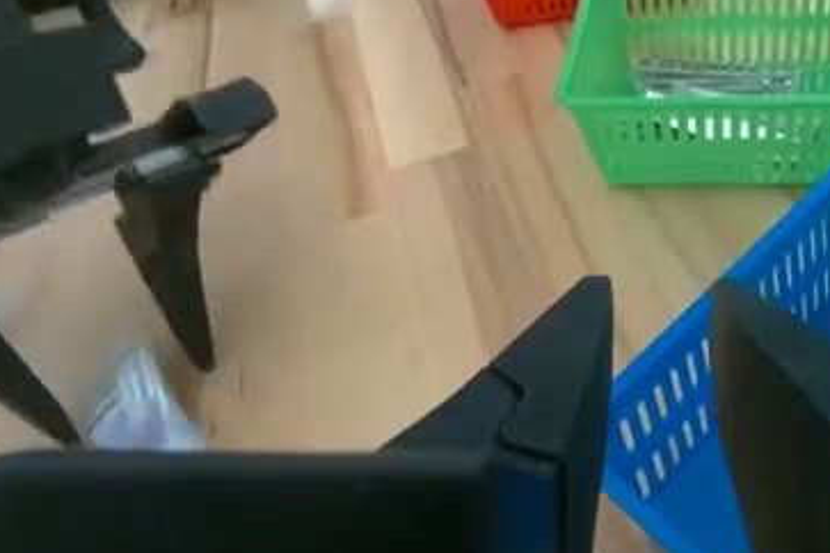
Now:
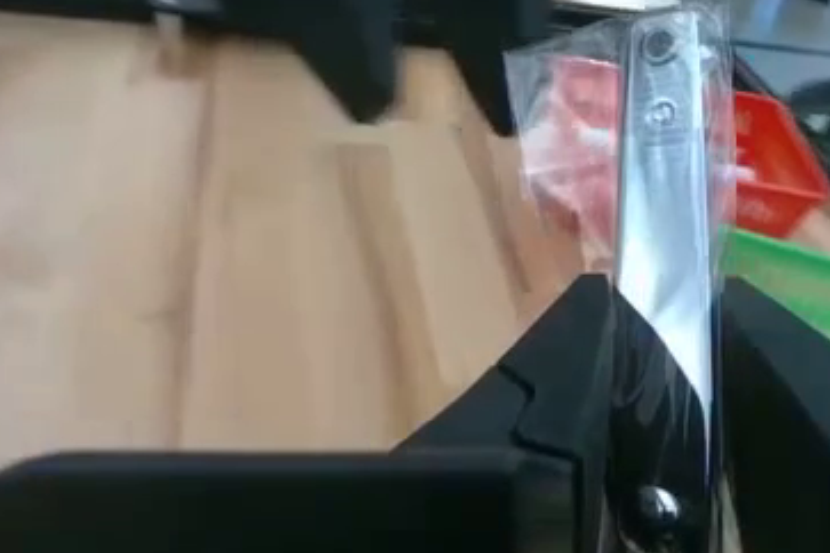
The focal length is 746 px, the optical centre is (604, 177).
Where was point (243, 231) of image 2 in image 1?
hidden
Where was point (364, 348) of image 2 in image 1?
[329, 159]
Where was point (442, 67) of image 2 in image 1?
out of view
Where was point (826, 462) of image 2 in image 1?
on the gripper
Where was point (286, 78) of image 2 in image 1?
out of view
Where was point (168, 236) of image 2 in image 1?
hidden
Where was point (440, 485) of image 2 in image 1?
on the gripper
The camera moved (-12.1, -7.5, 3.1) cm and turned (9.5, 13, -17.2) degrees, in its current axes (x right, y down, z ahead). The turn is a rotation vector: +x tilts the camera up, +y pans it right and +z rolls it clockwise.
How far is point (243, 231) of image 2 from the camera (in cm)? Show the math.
In image 1: hidden, so can't triangulate
Depth ≈ 34.2 cm
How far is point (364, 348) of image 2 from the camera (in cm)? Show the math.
In image 1: (329, 159)
Lens distortion: small
Corrected for the turn = (329, 159) rotated by (-9.5, -13, 17.2) degrees = (119, 169)
Parallax in x = 119 - 364 = -245 px
Pixels from centre = 119 - 604 = -485 px
Depth = (focal length · move right - pixels from centre · move ahead) / parallax = (746 · (-12.1) - (-485) · 3.1) / (-245) = (-9026.6 - (-1503.5)) / (-245) = -7523.1 / (-245) = 30.7 cm
